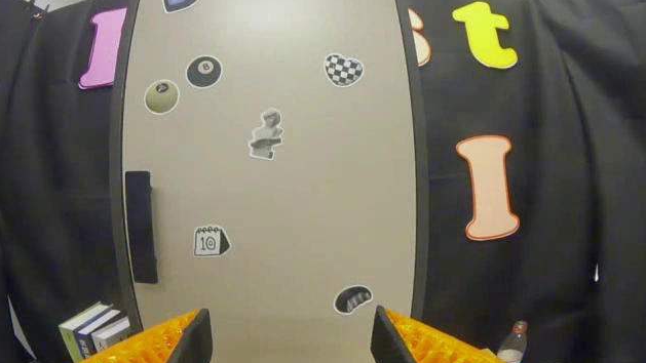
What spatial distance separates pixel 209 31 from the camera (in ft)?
1.18

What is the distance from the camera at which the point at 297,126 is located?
37.2 cm

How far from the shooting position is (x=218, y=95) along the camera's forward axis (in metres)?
0.36

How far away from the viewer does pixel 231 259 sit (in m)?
0.37

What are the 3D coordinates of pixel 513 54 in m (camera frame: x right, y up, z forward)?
(0.575, 0.432, 0.827)

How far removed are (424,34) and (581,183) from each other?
688 millimetres

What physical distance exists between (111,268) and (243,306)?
0.59 metres

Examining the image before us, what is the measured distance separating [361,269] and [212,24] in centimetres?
39.1

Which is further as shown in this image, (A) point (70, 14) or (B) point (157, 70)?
(A) point (70, 14)

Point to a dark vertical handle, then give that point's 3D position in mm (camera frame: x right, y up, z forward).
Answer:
[141,227], at (-198, -58, 327)

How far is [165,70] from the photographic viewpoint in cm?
35.6

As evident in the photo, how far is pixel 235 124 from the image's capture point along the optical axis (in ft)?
1.20

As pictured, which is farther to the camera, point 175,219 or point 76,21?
point 76,21

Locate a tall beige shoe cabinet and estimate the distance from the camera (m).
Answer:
(293, 210), 0.375 m

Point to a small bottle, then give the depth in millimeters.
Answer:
[513, 345], 597 millimeters

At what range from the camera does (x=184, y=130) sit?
35.9cm

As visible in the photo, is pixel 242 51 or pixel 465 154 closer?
pixel 242 51

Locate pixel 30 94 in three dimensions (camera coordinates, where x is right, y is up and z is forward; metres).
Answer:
(-0.889, 0.310, 0.705)

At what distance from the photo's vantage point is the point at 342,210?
381 millimetres

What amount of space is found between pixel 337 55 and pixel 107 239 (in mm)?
762
